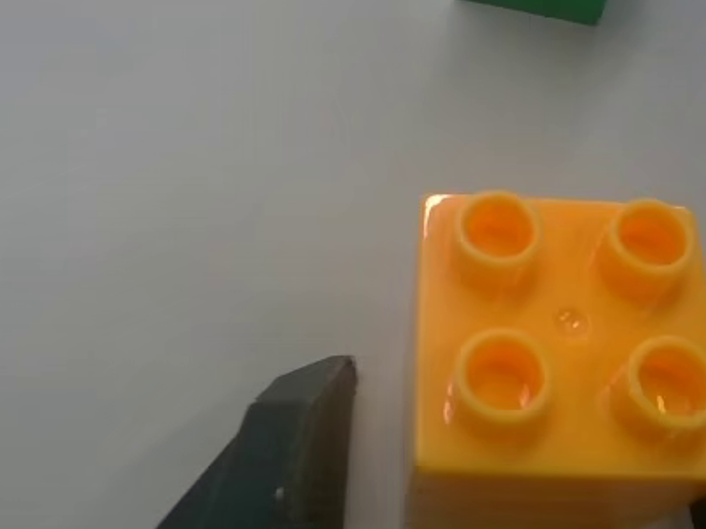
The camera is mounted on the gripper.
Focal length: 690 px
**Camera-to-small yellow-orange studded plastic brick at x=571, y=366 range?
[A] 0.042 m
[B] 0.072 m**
[B]

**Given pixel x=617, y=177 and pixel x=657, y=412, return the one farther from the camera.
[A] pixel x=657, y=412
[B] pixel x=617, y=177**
[B]

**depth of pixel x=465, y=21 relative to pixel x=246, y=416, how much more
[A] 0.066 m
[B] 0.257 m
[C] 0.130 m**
[A]

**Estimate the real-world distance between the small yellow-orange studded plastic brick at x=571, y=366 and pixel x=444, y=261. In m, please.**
0.019 m.

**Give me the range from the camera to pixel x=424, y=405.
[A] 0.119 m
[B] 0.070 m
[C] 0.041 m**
[B]

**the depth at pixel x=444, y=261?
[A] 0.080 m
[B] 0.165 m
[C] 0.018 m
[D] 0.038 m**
[A]

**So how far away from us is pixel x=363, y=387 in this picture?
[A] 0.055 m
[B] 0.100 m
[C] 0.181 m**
[B]

